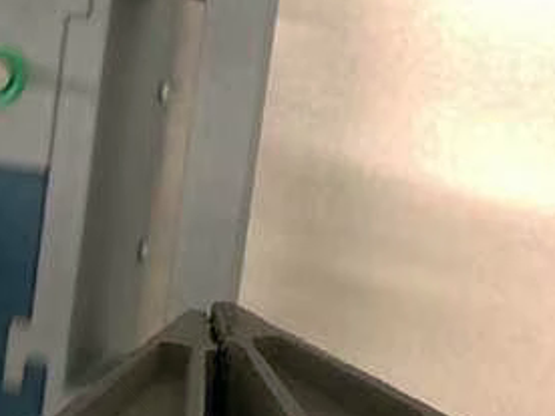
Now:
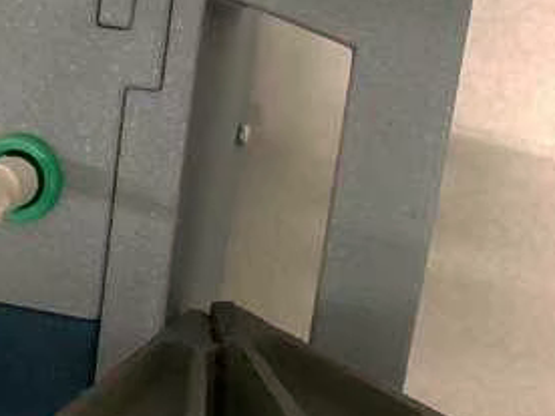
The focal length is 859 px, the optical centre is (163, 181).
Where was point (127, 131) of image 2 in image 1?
[68, 43]
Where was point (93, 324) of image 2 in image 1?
[43, 177]
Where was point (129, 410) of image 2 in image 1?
on the gripper
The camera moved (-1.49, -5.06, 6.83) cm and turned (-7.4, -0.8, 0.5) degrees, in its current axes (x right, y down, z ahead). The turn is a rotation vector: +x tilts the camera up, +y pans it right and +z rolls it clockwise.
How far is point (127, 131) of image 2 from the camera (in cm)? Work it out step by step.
Match in image 1: (68, 43)
Lens distortion: small
Corrected for the turn = (68, 43) rotated by (7.4, 0.8, -0.5) degrees = (76, -73)
Parallax in y = -73 - 131 = -204 px
Pixels from centre = -73 - 181 = -254 px
Depth = (focal length * move down - pixels from centre * move ahead) / parallax = (859 * (-5.06) - (-254) * 6.83) / (-204) = (-4346.54 - (-1734.82)) / (-204) = -2611.72 / (-204) = 12.8 cm
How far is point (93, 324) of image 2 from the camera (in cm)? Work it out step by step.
Match in image 1: (43, 177)
Lens distortion: small
Corrected for the turn = (43, 177) rotated by (7.4, 0.8, -0.5) degrees = (54, 66)
Parallax in y = 66 - 324 = -258 px
Pixels from centre = 66 - 181 = -115 px
Depth = (focal length * move down - pixels from centre * move ahead) / parallax = (859 * (-5.06) - (-115) * 6.83) / (-258) = (-4346.54 - (-785.45)) / (-258) = -3561.09 / (-258) = 13.8 cm
